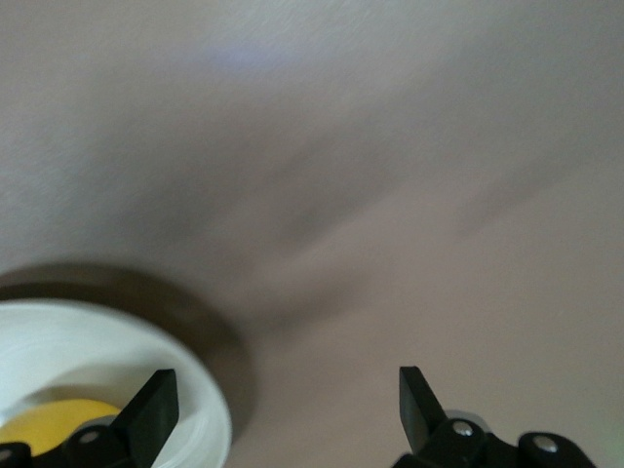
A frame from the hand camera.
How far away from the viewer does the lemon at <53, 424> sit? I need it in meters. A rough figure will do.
0.22 meters.
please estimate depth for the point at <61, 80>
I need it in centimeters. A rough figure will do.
About 17 centimeters.
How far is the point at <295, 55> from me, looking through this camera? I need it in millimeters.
180 millimeters from the camera.
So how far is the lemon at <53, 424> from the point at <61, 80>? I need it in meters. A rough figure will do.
Somewhere around 0.19 meters.
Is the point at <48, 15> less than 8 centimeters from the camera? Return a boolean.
false
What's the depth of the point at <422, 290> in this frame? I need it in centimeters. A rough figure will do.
About 25 centimeters from the camera.
